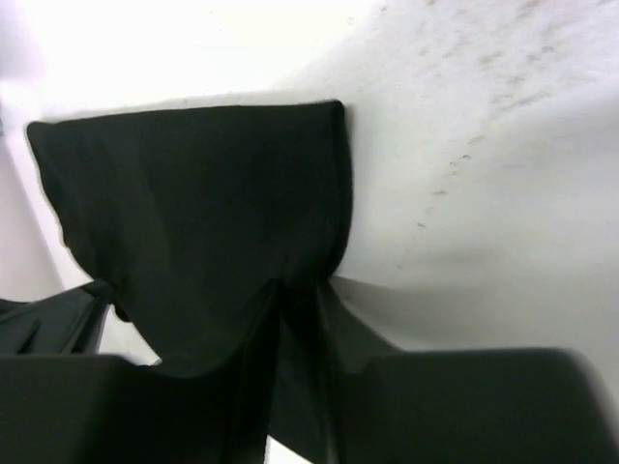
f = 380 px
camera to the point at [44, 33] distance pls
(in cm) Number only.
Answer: 29.0
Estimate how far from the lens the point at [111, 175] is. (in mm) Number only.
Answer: 249
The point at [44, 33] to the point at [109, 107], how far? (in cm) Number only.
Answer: 11.1
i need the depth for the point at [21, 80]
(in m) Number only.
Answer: 0.382
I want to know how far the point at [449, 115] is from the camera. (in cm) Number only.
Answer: 9.7
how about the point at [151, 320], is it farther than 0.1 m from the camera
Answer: Yes.
